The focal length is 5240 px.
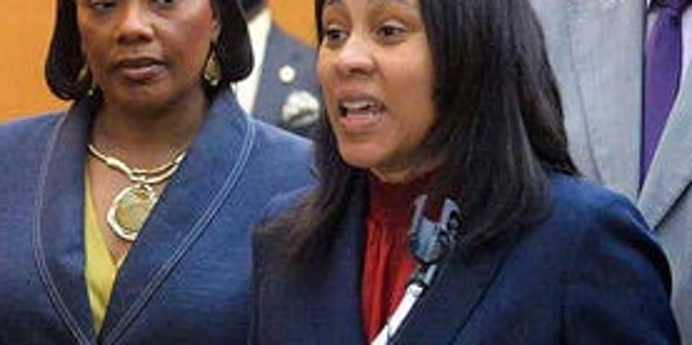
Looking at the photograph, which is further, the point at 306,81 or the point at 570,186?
the point at 306,81

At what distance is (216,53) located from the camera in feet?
24.2

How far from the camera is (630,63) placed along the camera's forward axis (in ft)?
23.6

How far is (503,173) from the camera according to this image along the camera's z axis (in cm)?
594

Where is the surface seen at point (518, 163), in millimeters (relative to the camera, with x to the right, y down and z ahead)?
(196, -10, 5959)

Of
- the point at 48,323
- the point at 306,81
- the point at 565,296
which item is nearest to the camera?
the point at 565,296

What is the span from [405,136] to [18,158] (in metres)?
1.37

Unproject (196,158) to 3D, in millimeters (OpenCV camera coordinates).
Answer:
(-204, -19, 7133)

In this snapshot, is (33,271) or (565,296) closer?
(565,296)

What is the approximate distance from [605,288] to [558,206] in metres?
0.13

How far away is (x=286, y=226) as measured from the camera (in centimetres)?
637

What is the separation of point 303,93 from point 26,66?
9.25ft

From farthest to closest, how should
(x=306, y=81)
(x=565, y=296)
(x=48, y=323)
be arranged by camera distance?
(x=306, y=81), (x=48, y=323), (x=565, y=296)

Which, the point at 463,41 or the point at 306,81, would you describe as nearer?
the point at 463,41

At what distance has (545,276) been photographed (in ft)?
19.2

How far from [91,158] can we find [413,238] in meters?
1.52

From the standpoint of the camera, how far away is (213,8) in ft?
23.9

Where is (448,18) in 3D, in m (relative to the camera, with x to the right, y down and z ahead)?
(0.12, -0.18, 6.03)

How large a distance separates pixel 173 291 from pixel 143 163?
0.39m

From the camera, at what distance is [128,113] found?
7.26m

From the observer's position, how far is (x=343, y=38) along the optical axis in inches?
241

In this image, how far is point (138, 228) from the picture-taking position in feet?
23.3

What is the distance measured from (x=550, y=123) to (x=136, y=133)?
1.32 m
